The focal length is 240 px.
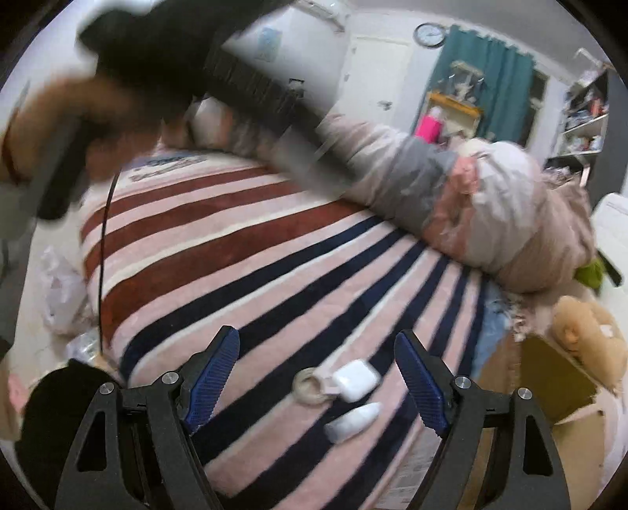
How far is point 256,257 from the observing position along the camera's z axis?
40.3 cm

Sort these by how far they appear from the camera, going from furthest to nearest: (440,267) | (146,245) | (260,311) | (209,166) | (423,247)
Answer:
(209,166) → (423,247) → (440,267) → (146,245) → (260,311)

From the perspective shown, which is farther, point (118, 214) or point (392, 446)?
point (118, 214)

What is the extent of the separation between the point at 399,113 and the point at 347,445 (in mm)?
3352

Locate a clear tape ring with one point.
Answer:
(310,387)

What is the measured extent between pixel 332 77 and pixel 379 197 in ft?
10.596

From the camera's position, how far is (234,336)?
107 mm

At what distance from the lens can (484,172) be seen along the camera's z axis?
0.442m

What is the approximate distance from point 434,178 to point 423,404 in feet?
1.910

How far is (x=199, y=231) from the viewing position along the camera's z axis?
1.371 ft

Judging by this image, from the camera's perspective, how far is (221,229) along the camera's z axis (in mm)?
439

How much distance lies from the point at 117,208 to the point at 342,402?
58.8cm

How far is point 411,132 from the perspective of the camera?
2540 mm

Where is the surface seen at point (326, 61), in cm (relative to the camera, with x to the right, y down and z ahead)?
(18.1, -279.0, 238.5)

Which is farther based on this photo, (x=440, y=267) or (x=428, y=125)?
(x=428, y=125)

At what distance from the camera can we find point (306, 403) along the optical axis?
0.234 metres

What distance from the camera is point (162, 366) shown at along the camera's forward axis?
8.62 inches

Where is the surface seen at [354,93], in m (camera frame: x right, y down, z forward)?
(0.584, -2.465, 2.747)

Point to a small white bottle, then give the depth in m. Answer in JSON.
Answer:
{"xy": [353, 422], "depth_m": 0.206}
